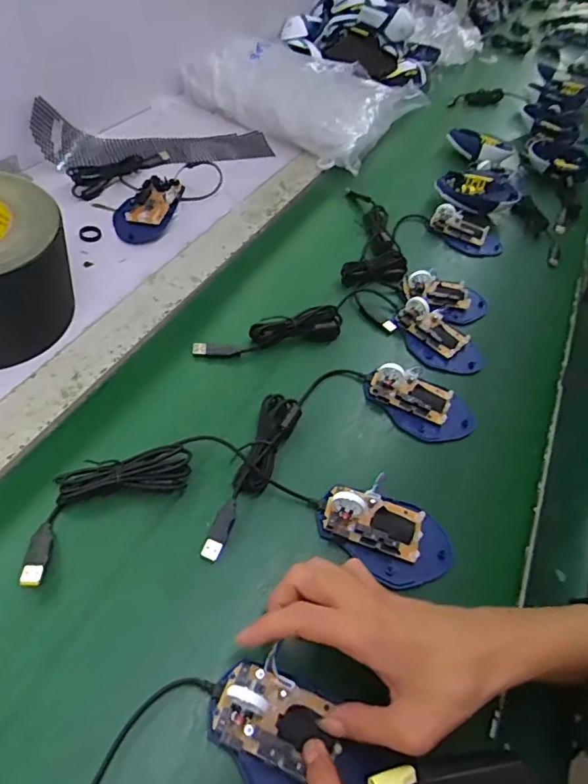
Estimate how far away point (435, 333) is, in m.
0.548
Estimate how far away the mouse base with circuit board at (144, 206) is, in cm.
62.9
